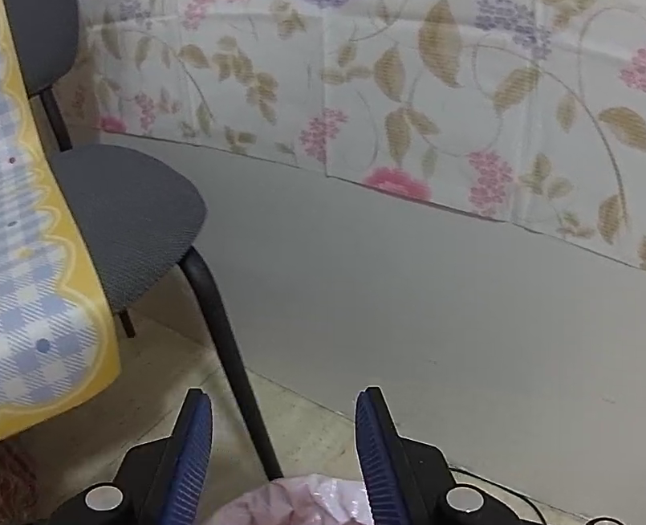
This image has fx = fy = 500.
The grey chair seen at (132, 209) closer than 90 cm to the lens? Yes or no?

yes

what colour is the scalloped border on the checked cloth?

The scalloped border is yellow.

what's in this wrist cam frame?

A padded chair with black legs stands by a wall with a floral covering, next to a checked cloth with a scalloped border, while two gripper fingers point in over some shiny plastic at the bottom.

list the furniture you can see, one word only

Chair

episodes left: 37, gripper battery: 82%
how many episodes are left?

There are 37 episodes left.

